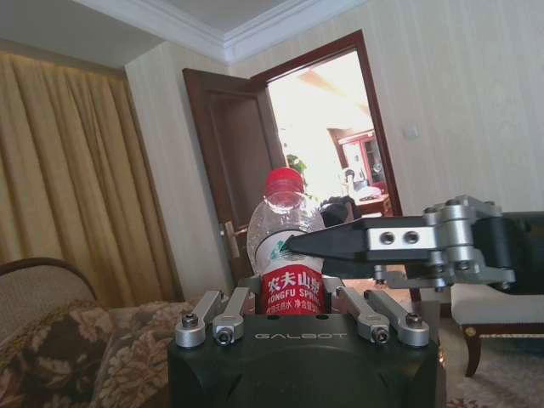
What is the true 3D distance from pixel [121, 117] to pixel [91, 141], in cm?
38
Checking: how far is pixel [121, 117] from my camera right now, in cm?
275
what depth is pixel [46, 371] at
I need it in cm.
120
I want to know how far pixel [221, 286] is from the camera. I need it in cm.
224
